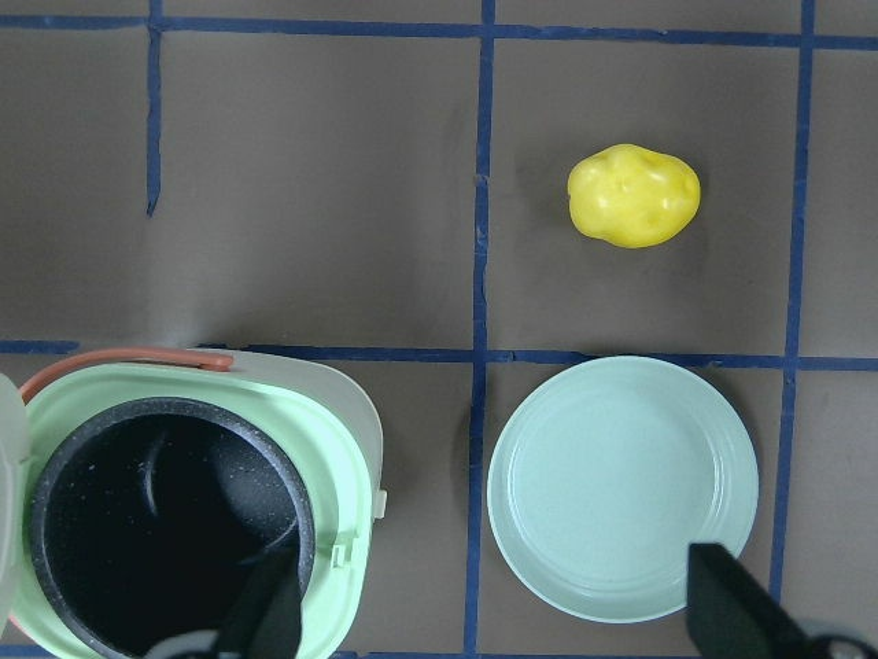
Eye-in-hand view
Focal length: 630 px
The cooker sideways from the fingers: how far?
left: 2.5 inches
How far past the fingertips, in the pointing direction, is the cooker?
5.8 inches
